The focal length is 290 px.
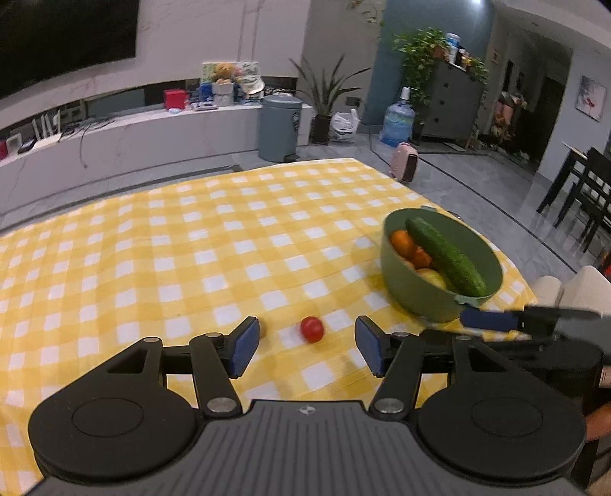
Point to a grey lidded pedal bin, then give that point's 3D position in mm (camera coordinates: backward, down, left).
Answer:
[280,128], at (-1602, -761, 157)

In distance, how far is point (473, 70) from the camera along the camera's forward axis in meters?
2.474

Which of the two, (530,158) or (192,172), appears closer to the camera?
(192,172)

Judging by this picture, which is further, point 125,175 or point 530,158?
point 530,158

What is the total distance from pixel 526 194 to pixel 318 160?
2813mm

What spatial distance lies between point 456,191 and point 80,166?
250.8 cm

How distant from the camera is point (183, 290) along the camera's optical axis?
349mm

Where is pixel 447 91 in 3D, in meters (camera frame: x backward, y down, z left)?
(-2.357, -1.704, -1.479)

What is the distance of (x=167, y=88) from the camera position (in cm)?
147.0

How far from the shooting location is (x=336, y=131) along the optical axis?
2125mm

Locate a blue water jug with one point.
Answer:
(398, 122)

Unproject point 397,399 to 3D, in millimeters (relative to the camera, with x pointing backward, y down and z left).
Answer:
(-61, 36, -22)

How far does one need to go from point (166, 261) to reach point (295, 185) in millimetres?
334

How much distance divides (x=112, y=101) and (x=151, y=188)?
0.730 meters

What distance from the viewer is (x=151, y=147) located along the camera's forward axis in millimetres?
1427

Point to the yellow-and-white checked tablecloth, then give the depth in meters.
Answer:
(191, 237), 0.432 meters

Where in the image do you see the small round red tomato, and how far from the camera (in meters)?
(312, 329), 0.313 meters

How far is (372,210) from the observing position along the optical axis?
0.576 m

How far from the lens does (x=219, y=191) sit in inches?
21.74

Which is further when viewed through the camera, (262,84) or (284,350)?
(262,84)

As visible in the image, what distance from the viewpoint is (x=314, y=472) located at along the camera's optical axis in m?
0.042
